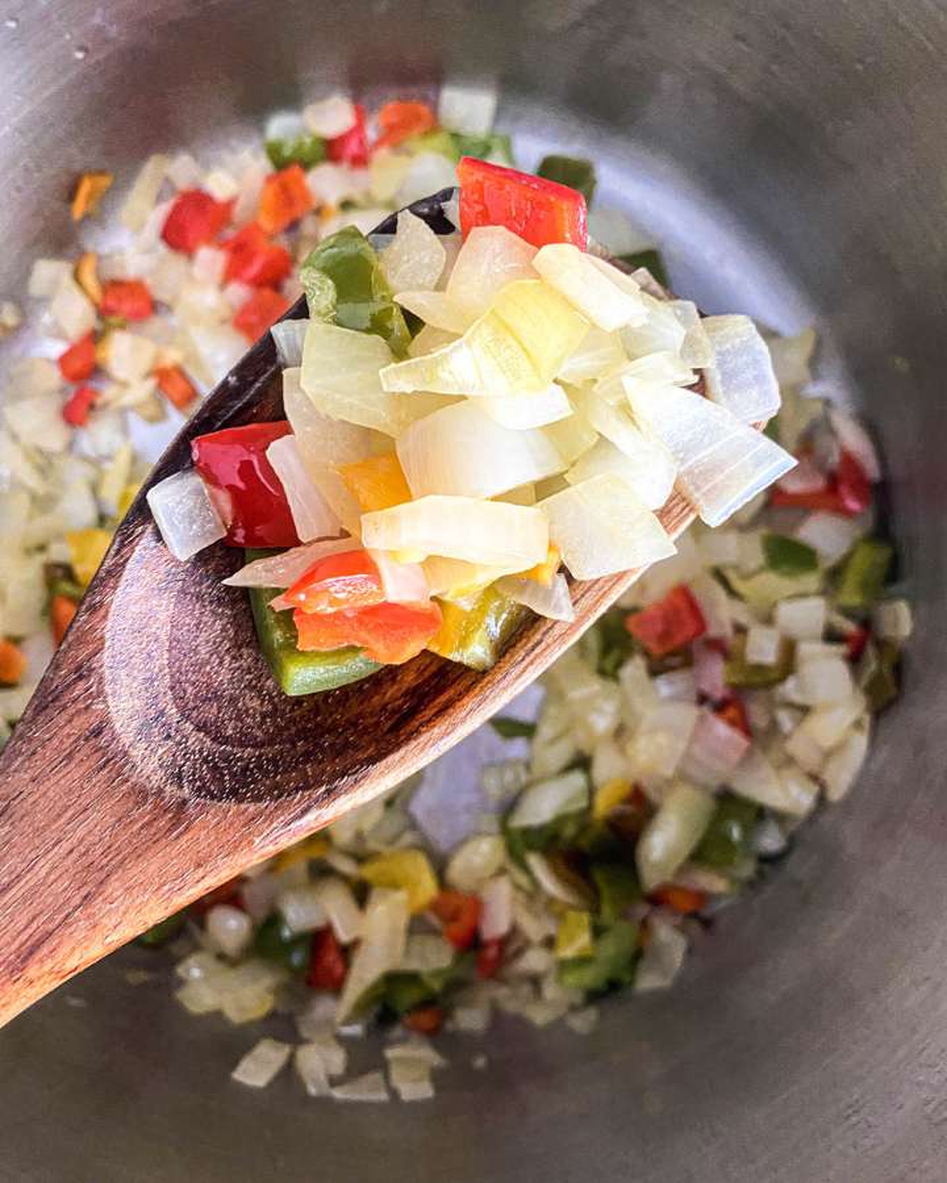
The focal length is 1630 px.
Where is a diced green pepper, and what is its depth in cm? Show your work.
Position in the image: (292, 657)
Opposite edges: (246, 555), (343, 685)
Apparent size = sqrt((343 - 246)^2 + (685 - 555)^2) = 162 px
Physical size: about 1.7 cm
Depth = focal length * physical size / apparent size = 1630 * 1.7 / 162 = 17.1 cm
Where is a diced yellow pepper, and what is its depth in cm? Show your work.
Position in the image: (404, 876)
Opposite edges: (367, 860), (437, 890)
Apparent size = sqrt((437 - 367)^2 + (890 - 860)^2) = 76 px
Physical size: about 1.1 cm
Depth = focal length * physical size / apparent size = 1630 * 1.1 / 76 = 23.6 cm
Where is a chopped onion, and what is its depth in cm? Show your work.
Position in the image: (461, 530)
Opposite edges: (362, 523), (547, 536)
Apparent size = sqrt((547 - 362)^2 + (536 - 523)^2) = 185 px
Physical size: about 1.8 cm
Depth = focal length * physical size / apparent size = 1630 * 1.8 / 185 = 15.9 cm
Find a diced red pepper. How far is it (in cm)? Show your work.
Position in the image: (371, 630)
Opposite edges: (297, 631), (439, 626)
Apparent size = sqrt((439 - 297)^2 + (631 - 626)^2) = 142 px
Physical size: about 1.4 cm
Depth = focal length * physical size / apparent size = 1630 * 1.4 / 142 = 16.1 cm
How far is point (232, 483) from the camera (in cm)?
17.7
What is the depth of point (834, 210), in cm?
23.2
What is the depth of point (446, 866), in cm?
23.7
